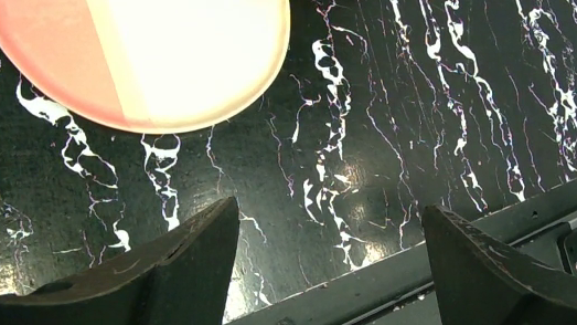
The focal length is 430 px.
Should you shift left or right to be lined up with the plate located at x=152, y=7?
Left.
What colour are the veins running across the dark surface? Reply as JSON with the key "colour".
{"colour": "white"}
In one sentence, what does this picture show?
It shows a round pink and cream plate partly in view on a black, white-veined marble-look surface, with my two dark gripper fingers at the bottom.
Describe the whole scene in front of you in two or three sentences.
A black surface with white marble-like veins fills most of the view, and its dark edge runs diagonally across the lower right. A round plate in pink and cream is cut off by the top of the picture. My two dark gripper fingers reach in from the bottom left and bottom right, with nothing held between them.
